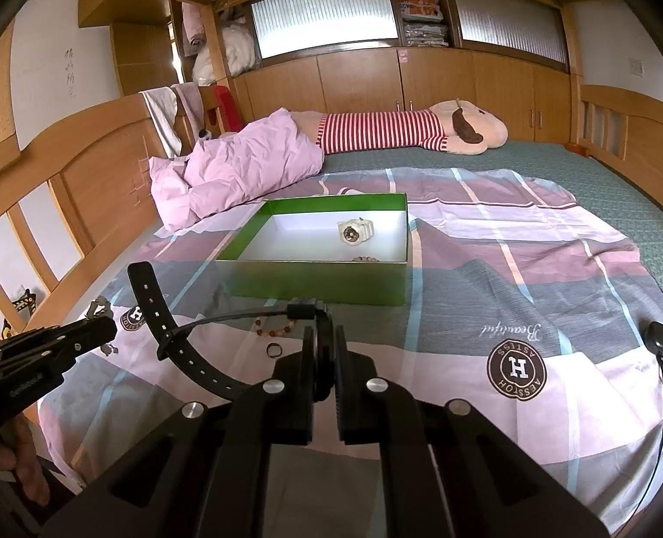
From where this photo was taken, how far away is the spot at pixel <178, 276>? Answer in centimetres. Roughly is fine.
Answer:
Roughly 48 centimetres from the viewpoint.
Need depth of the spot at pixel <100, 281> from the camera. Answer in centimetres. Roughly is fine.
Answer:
50 centimetres from the camera.
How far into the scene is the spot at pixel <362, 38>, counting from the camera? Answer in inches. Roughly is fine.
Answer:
Looks like 37 inches.
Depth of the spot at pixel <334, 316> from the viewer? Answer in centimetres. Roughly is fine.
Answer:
35 centimetres from the camera.
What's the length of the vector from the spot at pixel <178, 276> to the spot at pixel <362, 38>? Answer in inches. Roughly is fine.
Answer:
That's roughly 52 inches.
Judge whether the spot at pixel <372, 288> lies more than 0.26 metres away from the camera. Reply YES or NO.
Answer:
YES
